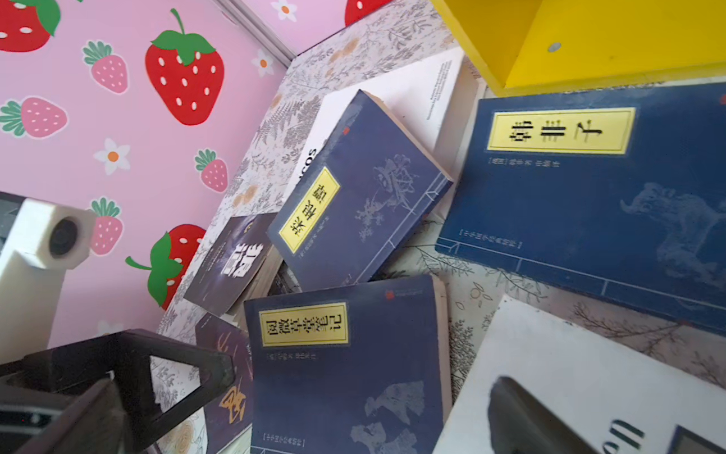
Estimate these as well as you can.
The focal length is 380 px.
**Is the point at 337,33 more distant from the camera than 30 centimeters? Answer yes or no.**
Yes

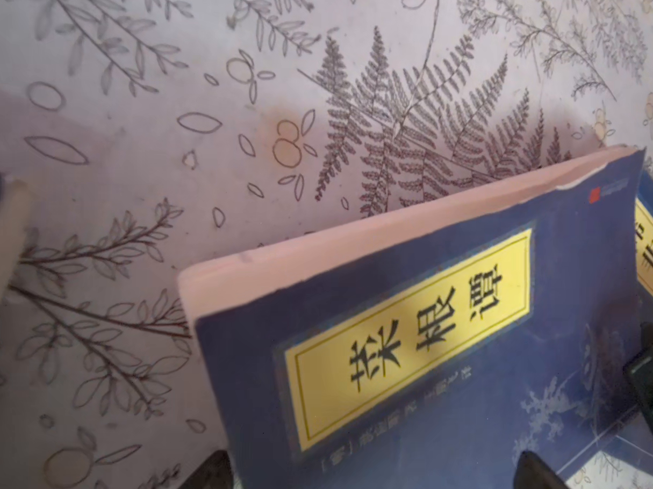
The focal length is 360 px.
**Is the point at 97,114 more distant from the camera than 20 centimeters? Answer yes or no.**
No

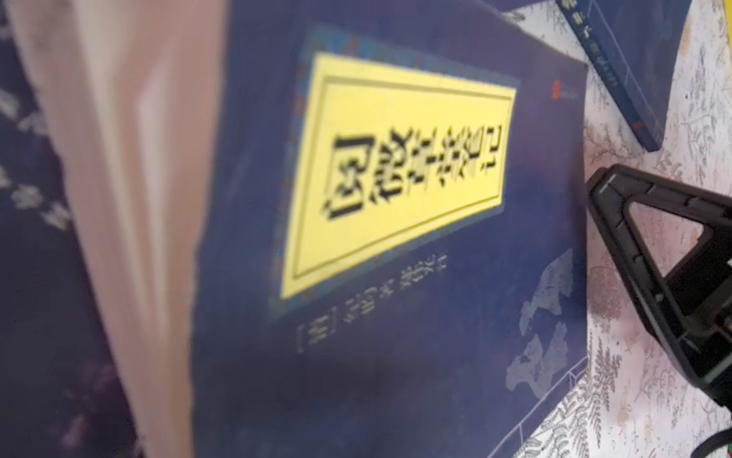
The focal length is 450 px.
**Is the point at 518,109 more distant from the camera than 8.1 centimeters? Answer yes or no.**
Yes

